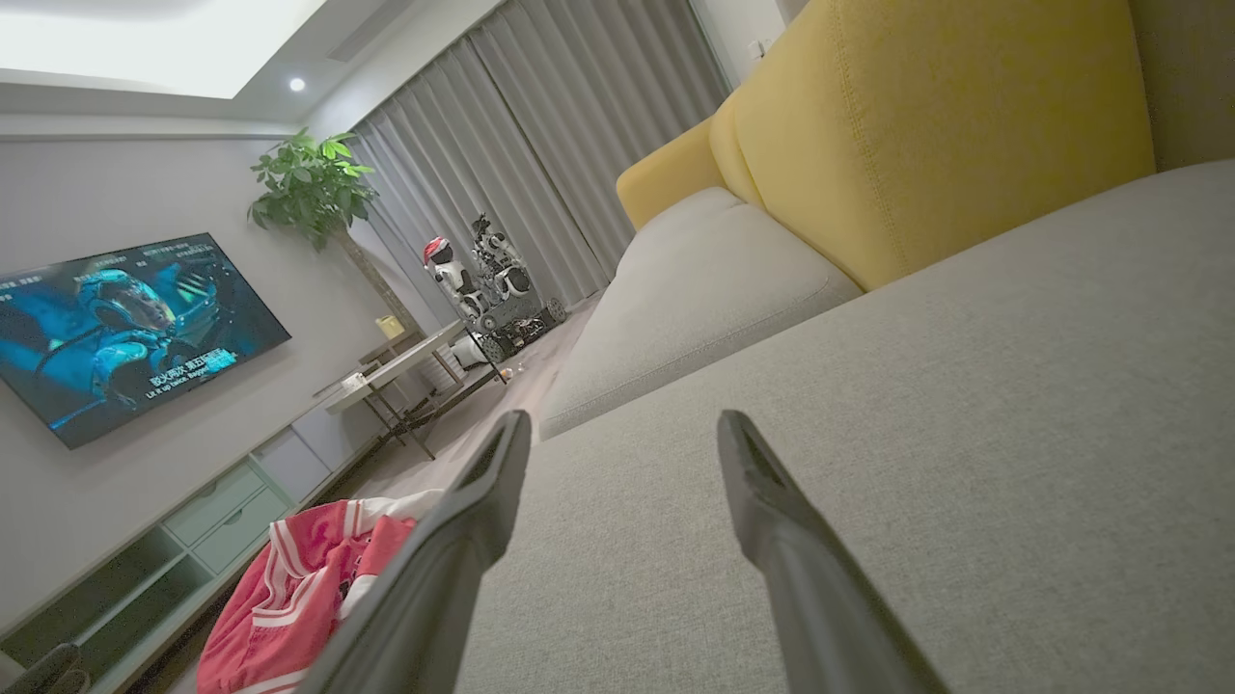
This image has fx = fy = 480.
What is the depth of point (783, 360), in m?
0.432
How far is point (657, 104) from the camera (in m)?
3.362
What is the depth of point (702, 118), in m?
3.360
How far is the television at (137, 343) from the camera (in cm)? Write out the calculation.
True size ≈ 73.3 cm
Opposite edges: (93, 256), (167, 401)
Size in pixels = √((167 − 93)² + (401 − 256)²) = 163 px
Distance = focal length × true size ÷ size in pixels = 480 × 73.3 ÷ 163 = 215.9 cm
